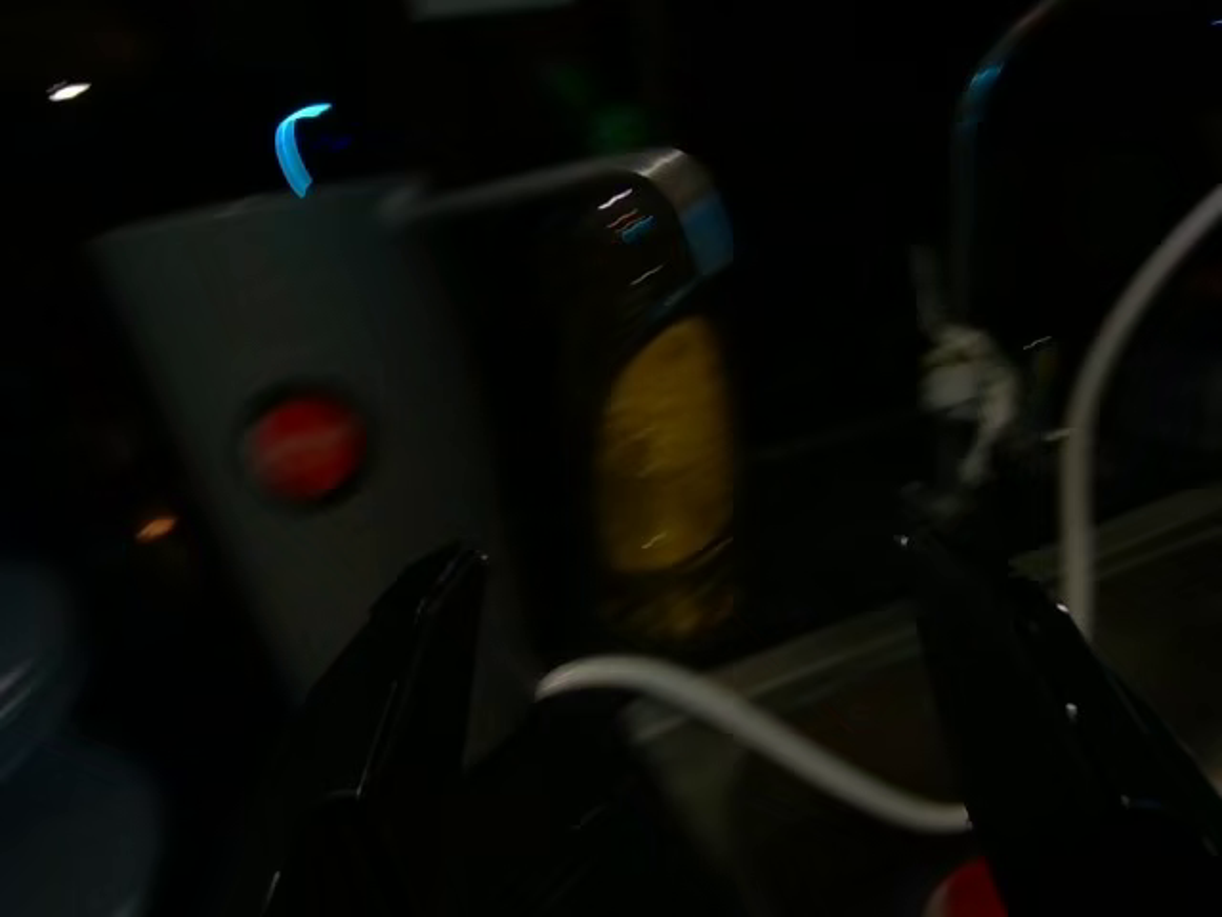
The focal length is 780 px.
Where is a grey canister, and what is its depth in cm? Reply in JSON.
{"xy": [314, 459], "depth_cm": 26.3}
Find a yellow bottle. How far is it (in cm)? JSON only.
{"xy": [657, 470], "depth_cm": 40.2}
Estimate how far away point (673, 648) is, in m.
0.412
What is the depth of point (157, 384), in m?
0.256
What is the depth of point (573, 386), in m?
0.377
